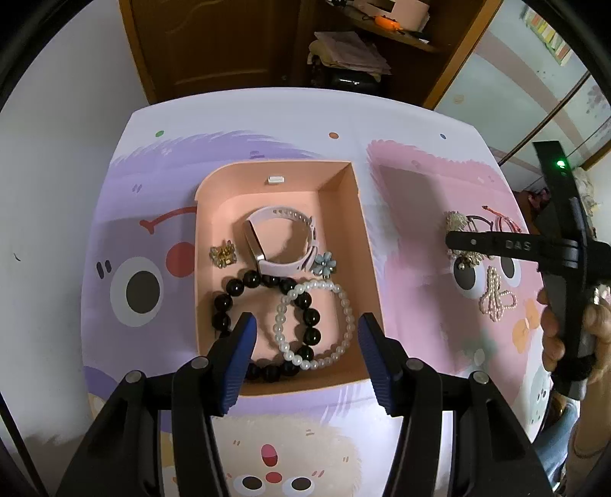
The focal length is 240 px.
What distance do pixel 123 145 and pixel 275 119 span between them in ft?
0.715

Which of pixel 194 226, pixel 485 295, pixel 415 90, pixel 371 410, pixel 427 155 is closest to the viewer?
pixel 371 410

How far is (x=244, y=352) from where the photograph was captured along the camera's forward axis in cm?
9.6

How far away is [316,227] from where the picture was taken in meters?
0.219

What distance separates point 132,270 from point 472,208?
423mm

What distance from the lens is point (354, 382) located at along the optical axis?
13.9 cm

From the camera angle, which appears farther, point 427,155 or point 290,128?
point 427,155

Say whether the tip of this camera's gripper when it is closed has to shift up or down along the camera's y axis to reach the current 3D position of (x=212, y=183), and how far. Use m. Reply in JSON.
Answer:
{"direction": "up", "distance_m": 0.098}

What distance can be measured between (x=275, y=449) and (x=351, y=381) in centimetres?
10.0

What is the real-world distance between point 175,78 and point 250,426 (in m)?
1.503

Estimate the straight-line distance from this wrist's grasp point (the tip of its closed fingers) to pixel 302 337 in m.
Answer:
0.063

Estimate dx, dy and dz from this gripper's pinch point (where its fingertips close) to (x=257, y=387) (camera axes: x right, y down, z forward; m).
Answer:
(-0.034, 0.058, 0.021)

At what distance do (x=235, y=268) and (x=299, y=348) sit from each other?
0.282 ft

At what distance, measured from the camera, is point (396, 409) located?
2.55 inches

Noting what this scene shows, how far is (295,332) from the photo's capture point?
188 mm

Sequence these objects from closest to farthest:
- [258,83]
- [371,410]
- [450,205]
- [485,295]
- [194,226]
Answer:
[371,410], [194,226], [485,295], [450,205], [258,83]

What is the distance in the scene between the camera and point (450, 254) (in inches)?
9.31

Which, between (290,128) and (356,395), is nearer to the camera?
(356,395)

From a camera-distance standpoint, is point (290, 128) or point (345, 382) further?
point (290, 128)

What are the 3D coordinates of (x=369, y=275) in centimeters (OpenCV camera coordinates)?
(4.9, 1.1, 17.2)

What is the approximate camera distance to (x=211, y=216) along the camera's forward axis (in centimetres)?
19.8

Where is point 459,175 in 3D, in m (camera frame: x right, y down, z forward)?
(0.238, -0.128, 0.285)

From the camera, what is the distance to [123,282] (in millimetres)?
179

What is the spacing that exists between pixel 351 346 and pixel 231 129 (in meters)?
0.274

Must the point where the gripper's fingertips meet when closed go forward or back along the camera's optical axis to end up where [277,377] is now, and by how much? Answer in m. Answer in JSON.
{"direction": "forward", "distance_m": 0.036}

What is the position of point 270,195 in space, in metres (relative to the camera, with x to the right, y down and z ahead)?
(-0.032, -0.062, 0.222)

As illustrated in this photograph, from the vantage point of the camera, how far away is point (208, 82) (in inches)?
38.28
